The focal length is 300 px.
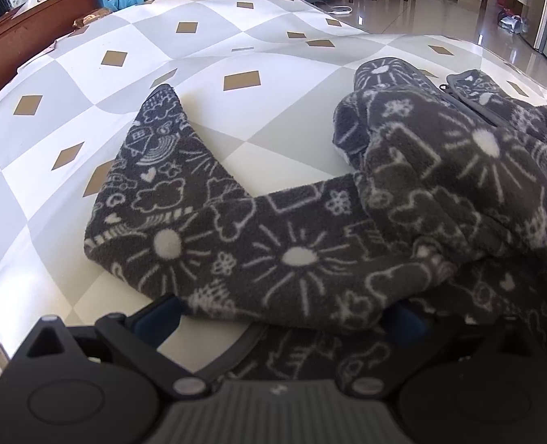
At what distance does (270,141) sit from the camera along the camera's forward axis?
251mm

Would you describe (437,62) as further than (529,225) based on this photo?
Yes

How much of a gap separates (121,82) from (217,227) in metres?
0.45

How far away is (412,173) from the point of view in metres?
0.12

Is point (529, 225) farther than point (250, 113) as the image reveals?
No

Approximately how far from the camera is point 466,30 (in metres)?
1.67

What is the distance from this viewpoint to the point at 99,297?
16.7 centimetres

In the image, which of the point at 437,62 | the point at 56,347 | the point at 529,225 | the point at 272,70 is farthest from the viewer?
the point at 437,62

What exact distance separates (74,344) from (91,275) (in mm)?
127

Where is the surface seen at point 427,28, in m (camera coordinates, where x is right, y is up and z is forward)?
(1.017, 1.300, 1.516)

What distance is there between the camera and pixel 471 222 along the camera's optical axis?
0.11 meters

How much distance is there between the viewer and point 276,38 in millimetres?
604

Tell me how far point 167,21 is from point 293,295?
68.5cm

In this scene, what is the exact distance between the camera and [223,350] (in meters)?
0.14

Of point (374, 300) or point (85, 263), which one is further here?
point (85, 263)

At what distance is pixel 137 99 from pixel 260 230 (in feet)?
1.16

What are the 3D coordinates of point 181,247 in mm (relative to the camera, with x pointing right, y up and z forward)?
(-48, -13, 154)

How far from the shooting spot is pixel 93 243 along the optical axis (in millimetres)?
161

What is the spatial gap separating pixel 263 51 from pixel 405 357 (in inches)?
17.36

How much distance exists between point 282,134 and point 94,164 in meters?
0.19

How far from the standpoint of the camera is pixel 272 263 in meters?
0.14

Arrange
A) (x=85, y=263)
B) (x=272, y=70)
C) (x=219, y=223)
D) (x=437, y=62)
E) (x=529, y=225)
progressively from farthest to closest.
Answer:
(x=437, y=62) → (x=272, y=70) → (x=85, y=263) → (x=219, y=223) → (x=529, y=225)

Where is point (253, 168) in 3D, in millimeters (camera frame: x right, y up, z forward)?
(-15, 41, 231)
